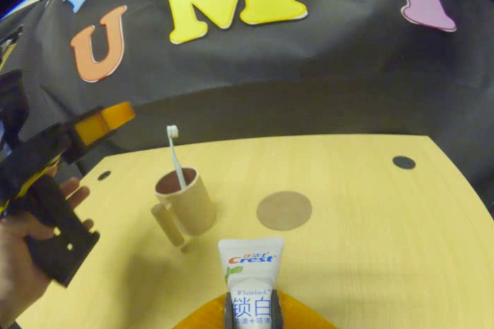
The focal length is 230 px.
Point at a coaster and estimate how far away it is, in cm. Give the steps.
Position in the image: (284, 208)
Edge pixels: (257, 210), (311, 210)
Apparent span = 311 − 257 = 54 px
Real span ≈ 8.9 cm
Depth = focal length × real span ÷ apparent span = 230 × 8.9 ÷ 54 = 37.9 cm
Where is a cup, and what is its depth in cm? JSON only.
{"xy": [184, 208], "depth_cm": 31.3}
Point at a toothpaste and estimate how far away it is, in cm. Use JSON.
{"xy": [250, 257], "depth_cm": 15.1}
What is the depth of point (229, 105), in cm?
52.0
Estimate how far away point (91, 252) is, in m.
0.350
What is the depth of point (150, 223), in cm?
39.2
